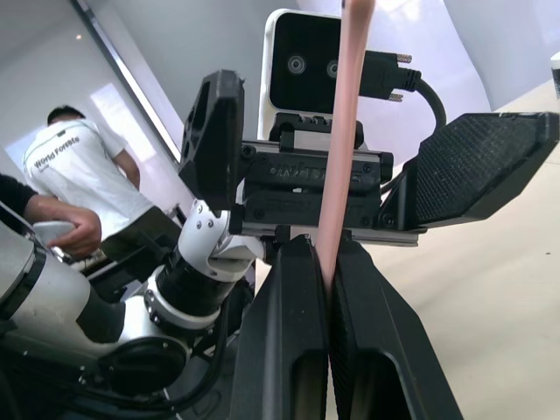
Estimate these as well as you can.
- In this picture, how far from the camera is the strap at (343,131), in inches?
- 2.7 inches
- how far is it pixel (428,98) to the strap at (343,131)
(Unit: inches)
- 4.3 inches
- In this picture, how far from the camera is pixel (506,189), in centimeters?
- 8.2 centimeters
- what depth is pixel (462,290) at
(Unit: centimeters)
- 28.4 centimeters
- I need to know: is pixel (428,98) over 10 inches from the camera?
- no
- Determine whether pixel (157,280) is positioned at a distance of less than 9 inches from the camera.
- no
